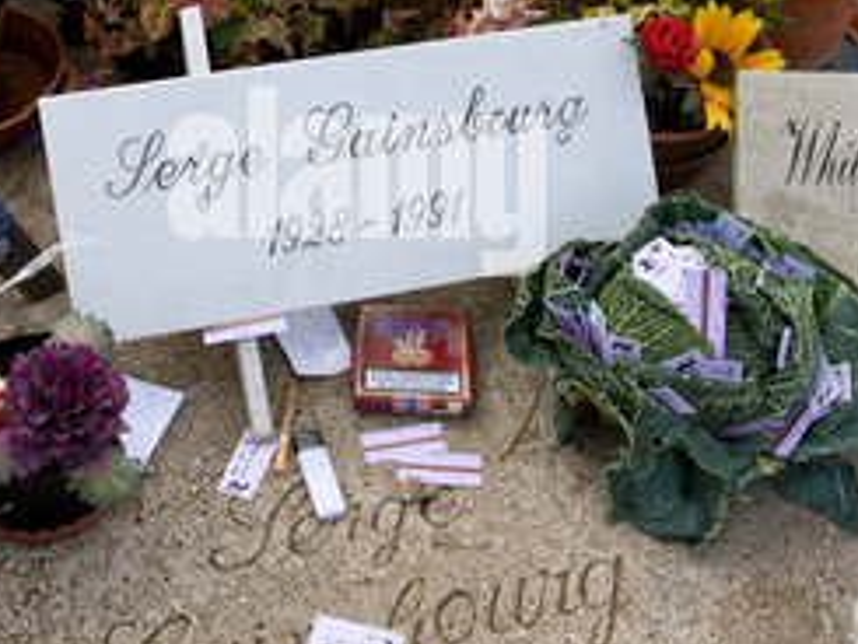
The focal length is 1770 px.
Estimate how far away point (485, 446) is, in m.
1.396
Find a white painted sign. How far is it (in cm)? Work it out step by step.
Location: (348, 173)
Endpoints: (61, 222), (642, 124)
Apparent size = √((642 − 61)² + (222 − 124)²) = 589 px
True size ≈ 45.1 cm
Distance from the camera = focal length × true size ÷ apparent size = 1770 × 45.1 ÷ 589 = 135.5 cm
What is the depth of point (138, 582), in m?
1.308
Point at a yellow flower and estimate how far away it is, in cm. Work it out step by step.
Location: (726, 57)
Endpoints: (719, 127), (730, 8)
Apparent size = √((730 − 719)² + (127 − 8)²) = 120 px
True size ≈ 9.6 cm
Distance from the camera = focal length × true size ÷ apparent size = 1770 × 9.6 ÷ 120 = 141.6 cm
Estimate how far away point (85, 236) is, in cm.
131.6
